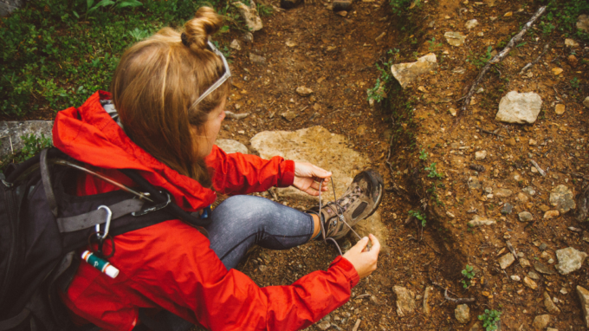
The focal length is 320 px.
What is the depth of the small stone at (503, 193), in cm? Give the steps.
Opposite edges: (494, 192), (512, 192)
Real span ≈ 16.9 cm
Span in pixels = 512 - 494 = 18 px
Distance = focal length * real span / span in pixels = 320 * 16.9 / 18 = 300.4 cm
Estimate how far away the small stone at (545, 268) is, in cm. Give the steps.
Opposite edges: (533, 264), (554, 272)
Real span ≈ 18.3 cm
Span in pixels = sqrt((554 - 533)^2 + (272 - 264)^2) = 22 px
Distance = focal length * real span / span in pixels = 320 * 18.3 / 22 = 266.2 cm
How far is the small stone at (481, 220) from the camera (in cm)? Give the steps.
Opposite edges: (467, 223), (495, 221)
Real span ≈ 24.6 cm
Span in pixels = sqrt((495 - 467)^2 + (223 - 221)^2) = 28 px
Distance = focal length * real span / span in pixels = 320 * 24.6 / 28 = 281.1 cm
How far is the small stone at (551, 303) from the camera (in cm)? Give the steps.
Opposite edges: (543, 291), (559, 313)
Real span ≈ 20.4 cm
Span in pixels = sqrt((559 - 543)^2 + (313 - 291)^2) = 27 px
Distance = focal length * real span / span in pixels = 320 * 20.4 / 27 = 241.8 cm
